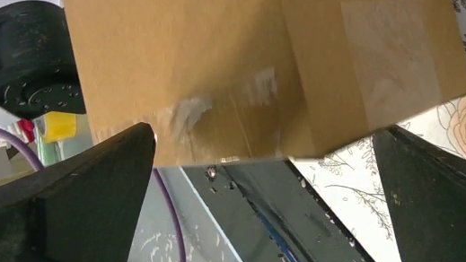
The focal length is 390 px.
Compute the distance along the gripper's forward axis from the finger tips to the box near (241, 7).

I'd say 0.4in.

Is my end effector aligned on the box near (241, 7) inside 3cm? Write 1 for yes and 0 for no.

0

